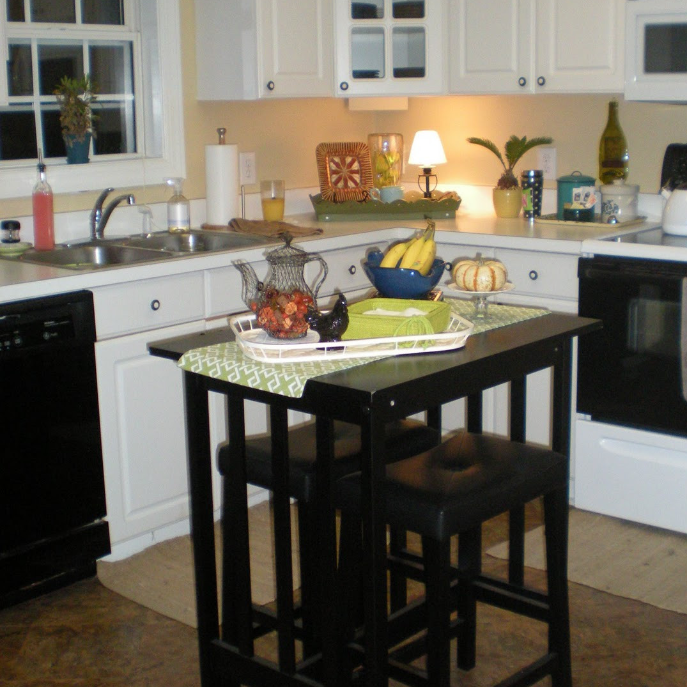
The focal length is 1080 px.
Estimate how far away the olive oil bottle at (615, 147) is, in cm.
395.3
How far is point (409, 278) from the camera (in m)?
2.275
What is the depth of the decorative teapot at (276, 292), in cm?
209.2
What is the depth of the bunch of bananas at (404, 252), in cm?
232.0
